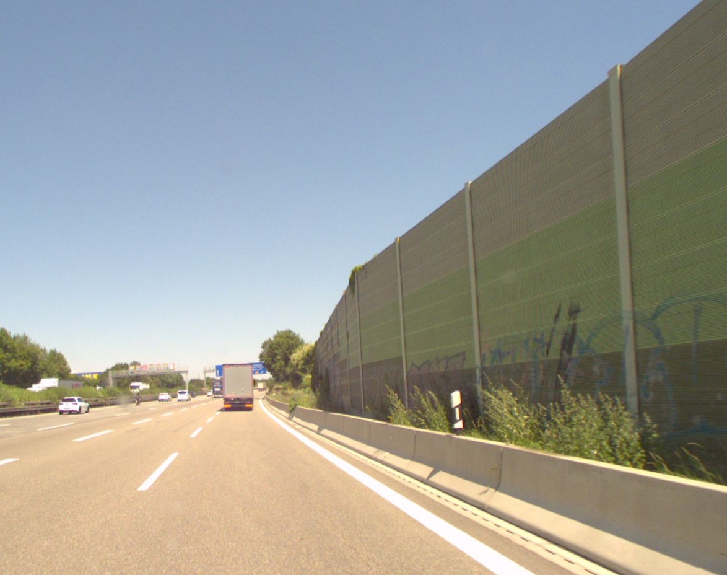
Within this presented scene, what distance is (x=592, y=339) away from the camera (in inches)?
364

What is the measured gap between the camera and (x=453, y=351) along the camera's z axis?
13336 millimetres

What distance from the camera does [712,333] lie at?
7341 mm

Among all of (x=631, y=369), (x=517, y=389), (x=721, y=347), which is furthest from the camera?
(x=517, y=389)

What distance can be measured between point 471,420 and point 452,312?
2548mm

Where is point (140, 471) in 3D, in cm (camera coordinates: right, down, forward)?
(-438, 355, 1091)

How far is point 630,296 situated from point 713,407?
1.75 metres

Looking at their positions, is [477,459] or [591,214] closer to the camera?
[477,459]

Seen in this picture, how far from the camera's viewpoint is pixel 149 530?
605 cm

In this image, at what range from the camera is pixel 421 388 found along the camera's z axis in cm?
1507

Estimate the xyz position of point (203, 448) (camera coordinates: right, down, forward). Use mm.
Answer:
(-4455, 4382, 15866)

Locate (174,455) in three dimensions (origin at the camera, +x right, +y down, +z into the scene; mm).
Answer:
(-4728, 4091, 14083)

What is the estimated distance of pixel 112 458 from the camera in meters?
13.3

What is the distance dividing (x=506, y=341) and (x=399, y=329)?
518 cm

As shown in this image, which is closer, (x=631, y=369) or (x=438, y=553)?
(x=438, y=553)

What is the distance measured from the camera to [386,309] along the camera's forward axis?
17460mm

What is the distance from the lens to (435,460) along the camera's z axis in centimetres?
1009

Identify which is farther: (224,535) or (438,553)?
(224,535)

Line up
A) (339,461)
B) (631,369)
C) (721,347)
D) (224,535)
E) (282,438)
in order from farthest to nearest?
1. (282,438)
2. (339,461)
3. (631,369)
4. (721,347)
5. (224,535)

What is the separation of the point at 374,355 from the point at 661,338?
36.2 ft

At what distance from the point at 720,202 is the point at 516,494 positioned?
3.60 metres

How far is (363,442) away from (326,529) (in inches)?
342

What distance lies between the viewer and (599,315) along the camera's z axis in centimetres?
914
